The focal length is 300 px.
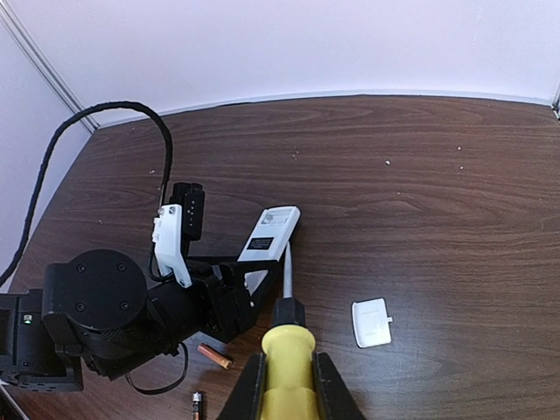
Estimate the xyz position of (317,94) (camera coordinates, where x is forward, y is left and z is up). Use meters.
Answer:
(0.522, -0.061, 0.212)

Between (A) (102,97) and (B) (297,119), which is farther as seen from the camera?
(A) (102,97)

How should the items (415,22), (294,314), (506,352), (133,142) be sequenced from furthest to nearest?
(133,142)
(415,22)
(506,352)
(294,314)

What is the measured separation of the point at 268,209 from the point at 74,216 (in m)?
0.45

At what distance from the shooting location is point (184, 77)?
56.6 centimetres

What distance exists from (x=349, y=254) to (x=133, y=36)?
1.924 ft

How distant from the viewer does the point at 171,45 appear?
504mm

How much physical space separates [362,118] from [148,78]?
0.48 m

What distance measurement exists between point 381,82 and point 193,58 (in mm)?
363

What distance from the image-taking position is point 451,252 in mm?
300

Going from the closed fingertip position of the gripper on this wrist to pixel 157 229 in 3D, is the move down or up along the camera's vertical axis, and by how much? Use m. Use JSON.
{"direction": "up", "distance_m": 0.037}

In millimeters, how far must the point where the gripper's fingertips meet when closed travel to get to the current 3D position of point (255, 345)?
234

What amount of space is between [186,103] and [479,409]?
2.415 feet

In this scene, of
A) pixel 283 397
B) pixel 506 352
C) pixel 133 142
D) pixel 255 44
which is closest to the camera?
pixel 283 397

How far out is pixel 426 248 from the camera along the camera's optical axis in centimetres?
31.2

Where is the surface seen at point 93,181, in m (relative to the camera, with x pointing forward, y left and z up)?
(0.574, 0.432, 0.060)

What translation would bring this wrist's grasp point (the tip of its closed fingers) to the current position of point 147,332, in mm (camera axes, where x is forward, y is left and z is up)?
(85, 96, -30)

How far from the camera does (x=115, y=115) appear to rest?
27.56 inches

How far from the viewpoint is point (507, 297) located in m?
0.25

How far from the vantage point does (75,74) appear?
1.958 ft

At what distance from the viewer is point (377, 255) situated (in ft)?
1.07

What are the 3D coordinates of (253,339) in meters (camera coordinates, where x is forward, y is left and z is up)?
(0.307, 0.034, -0.145)

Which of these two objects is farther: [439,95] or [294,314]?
[439,95]

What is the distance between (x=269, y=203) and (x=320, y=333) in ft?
0.62

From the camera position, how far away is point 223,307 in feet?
0.78

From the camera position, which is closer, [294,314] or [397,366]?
[294,314]

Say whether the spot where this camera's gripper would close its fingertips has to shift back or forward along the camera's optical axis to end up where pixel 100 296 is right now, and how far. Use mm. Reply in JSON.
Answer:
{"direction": "forward", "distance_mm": 55}
